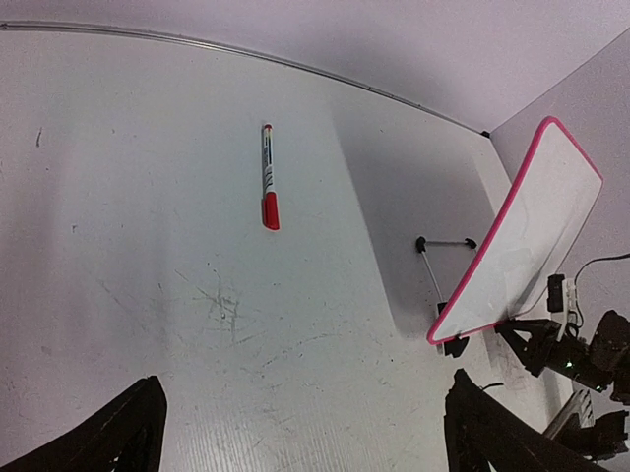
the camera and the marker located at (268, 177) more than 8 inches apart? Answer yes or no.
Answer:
Yes
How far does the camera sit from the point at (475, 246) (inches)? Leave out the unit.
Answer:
21
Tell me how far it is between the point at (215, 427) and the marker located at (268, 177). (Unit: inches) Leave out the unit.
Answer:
10
